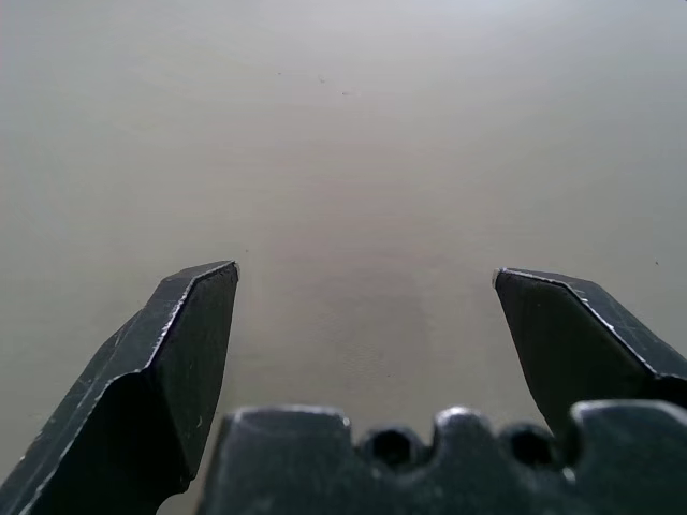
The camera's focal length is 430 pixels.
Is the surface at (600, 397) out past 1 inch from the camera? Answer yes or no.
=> yes
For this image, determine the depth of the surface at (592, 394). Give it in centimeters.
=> about 6.8 centimeters
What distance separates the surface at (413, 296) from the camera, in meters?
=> about 0.123 meters
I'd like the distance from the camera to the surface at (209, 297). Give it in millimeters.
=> about 80 millimeters
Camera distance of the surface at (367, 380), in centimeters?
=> about 11.2 centimeters
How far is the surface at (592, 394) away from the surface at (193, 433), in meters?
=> about 0.065 meters
